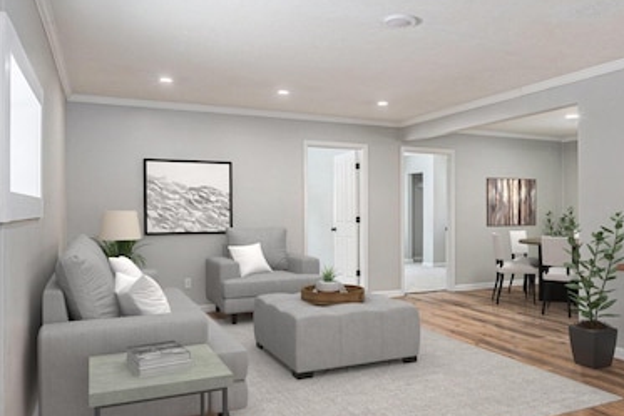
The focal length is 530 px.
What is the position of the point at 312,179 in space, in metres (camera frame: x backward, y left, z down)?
(-9.39, -0.01, -0.50)

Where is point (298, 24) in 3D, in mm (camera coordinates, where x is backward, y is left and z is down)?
(-3490, 84, -1216)

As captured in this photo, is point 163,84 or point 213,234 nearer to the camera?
point 163,84

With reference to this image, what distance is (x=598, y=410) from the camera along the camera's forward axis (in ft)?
10.6

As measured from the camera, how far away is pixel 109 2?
321cm

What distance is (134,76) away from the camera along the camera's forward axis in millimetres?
4964

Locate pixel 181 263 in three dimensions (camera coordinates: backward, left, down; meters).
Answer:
(-6.30, 1.52, 0.65)

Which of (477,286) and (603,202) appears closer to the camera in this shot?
(603,202)

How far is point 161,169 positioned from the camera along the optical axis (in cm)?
621

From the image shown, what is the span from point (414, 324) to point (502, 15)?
7.64ft

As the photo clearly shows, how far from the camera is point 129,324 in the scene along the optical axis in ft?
9.13

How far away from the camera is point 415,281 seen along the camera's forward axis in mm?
8885

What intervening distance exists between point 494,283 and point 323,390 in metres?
5.54

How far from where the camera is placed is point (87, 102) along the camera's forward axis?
594 centimetres

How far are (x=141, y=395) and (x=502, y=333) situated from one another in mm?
4033

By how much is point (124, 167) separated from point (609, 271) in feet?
16.4

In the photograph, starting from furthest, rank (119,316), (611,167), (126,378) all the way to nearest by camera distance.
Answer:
(611,167)
(119,316)
(126,378)

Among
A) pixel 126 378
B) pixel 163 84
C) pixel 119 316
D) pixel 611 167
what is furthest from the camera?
pixel 163 84

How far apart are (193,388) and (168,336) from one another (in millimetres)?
673

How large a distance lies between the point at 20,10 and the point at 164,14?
0.97 meters

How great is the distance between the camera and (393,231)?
7499 mm

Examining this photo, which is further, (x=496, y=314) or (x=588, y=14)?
(x=496, y=314)

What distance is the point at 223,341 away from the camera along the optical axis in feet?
10.3
